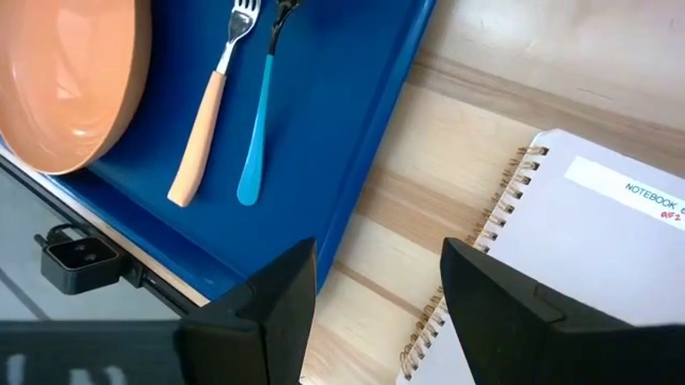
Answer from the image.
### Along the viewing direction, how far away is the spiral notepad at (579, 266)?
0.188 meters.

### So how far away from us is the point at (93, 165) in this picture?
0.357 meters.

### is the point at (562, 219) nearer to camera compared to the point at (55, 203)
Yes.

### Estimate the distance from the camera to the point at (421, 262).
0.235 meters.

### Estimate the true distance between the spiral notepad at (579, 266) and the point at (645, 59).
0.113 meters.

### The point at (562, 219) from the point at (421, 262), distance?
0.088 meters.

